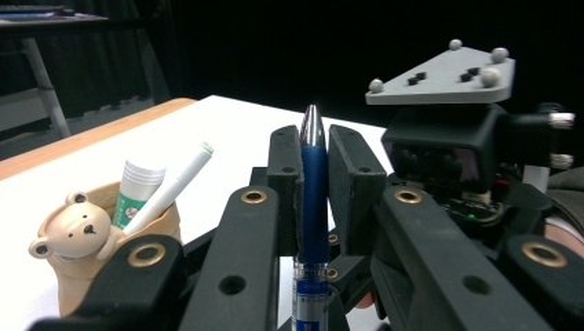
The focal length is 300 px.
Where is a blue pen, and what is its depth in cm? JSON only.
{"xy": [310, 286], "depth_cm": 10.2}
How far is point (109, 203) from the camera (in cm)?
22.6
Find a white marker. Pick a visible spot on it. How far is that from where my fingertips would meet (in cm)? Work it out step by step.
Where the fingertips would meet: pixel (304, 152), depth ≈ 10.8 cm
White marker: pixel (175, 182), depth ≈ 18.7 cm
Ahead = object depth − fingertip depth = 18.7 − 10.8 = 7.9 cm
Right of the fingertips ≈ -7.7 cm
Down from the fingertips ≈ 1.5 cm
Distance = √(ahead² + right² + down²) = √(7.9² + (-7.7)² + 1.5²) = 11.1 cm
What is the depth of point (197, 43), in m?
1.185
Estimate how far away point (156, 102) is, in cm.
150.7
